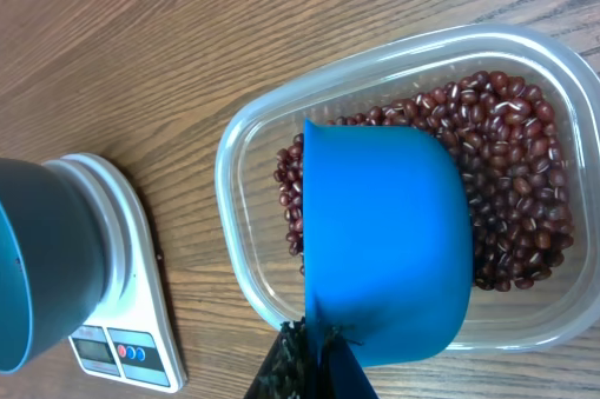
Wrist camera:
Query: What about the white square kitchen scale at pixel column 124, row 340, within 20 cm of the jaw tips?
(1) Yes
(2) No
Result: 2
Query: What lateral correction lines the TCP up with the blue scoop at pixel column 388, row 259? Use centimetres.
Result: right by 1.9 cm
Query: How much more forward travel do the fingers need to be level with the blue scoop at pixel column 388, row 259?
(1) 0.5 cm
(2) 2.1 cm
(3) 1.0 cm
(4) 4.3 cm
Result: 2
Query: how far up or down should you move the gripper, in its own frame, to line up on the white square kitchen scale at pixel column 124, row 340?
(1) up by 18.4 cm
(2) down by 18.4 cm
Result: 2
